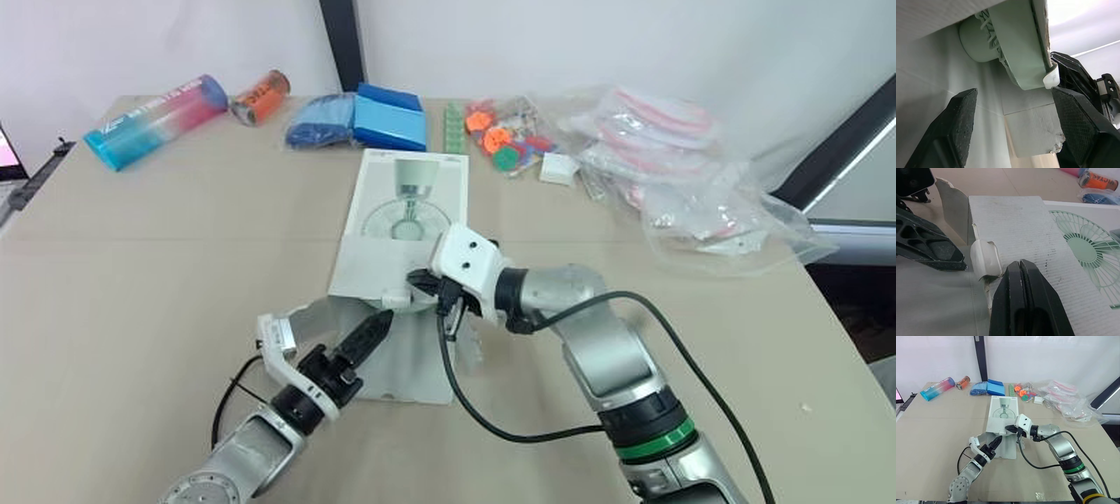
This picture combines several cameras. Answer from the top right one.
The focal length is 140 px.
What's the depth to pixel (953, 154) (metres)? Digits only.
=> 0.06
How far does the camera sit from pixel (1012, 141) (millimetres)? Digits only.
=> 188
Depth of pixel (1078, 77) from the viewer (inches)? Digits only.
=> 5
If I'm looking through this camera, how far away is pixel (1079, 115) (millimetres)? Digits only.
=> 66
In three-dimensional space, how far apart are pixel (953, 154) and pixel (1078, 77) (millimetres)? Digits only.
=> 128
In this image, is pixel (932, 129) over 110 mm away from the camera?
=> No.
